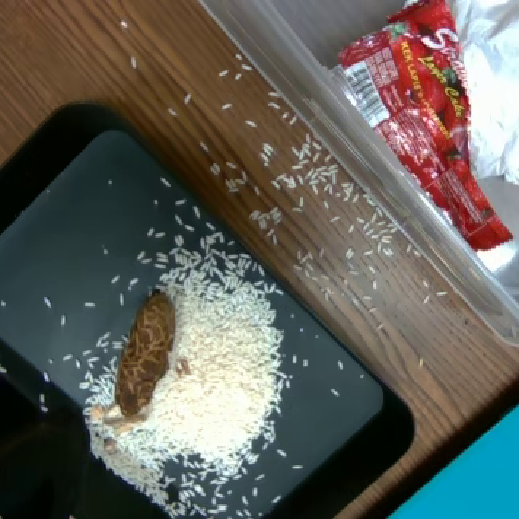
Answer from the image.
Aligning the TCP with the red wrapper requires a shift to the right.
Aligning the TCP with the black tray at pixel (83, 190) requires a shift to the left.
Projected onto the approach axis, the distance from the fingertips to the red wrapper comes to 7.7 inches.
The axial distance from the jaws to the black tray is 7.8 inches.
